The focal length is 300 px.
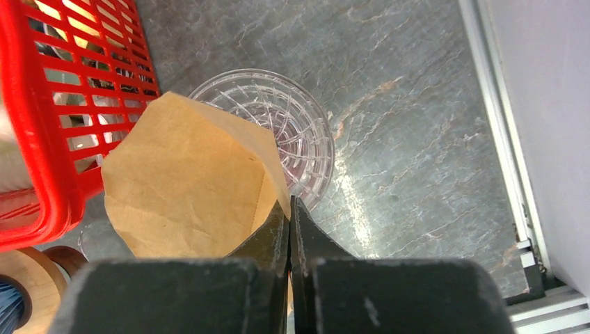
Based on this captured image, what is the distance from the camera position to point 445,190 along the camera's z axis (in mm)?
395

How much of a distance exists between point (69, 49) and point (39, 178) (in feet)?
0.374

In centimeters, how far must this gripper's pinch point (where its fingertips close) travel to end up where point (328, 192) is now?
26.0

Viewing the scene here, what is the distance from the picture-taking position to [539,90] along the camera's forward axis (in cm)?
35.6

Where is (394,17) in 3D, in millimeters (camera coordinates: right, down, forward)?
(124, -184, 365)

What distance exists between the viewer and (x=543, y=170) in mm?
386

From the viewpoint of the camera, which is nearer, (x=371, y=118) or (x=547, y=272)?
(x=371, y=118)

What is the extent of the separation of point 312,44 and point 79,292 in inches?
15.14

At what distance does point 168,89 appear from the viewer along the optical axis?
1.290ft

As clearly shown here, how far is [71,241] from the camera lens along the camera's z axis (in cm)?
43.5

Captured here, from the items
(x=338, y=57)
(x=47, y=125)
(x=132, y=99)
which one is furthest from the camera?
(x=338, y=57)

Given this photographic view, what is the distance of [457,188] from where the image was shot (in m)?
0.394

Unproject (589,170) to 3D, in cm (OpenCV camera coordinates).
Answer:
(32.3, 0.4, 32.5)

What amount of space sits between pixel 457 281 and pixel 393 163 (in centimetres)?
37.8

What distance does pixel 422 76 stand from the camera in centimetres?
37.4

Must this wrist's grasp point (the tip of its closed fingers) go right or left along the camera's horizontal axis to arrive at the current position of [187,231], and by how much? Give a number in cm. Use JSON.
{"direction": "left", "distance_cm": 5.4}

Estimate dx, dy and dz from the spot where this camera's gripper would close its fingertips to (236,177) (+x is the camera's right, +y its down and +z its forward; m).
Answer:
(-0.028, -0.013, 0.007)

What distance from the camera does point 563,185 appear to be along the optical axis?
36.4 cm

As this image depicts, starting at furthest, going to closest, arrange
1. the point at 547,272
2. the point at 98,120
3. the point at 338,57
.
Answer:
the point at 547,272 > the point at 338,57 > the point at 98,120

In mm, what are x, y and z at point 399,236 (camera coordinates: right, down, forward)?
(144, 94, 408)

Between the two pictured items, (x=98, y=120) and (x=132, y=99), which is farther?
(x=132, y=99)

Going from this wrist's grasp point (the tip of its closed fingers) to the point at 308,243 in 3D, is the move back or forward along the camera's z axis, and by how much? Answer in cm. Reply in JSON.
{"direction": "back", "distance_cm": 6.2}

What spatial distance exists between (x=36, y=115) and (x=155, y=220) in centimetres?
9.1

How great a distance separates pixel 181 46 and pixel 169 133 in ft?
0.916

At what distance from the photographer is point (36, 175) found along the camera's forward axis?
164 mm

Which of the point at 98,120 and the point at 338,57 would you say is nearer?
the point at 98,120

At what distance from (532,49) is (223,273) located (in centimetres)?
44.9
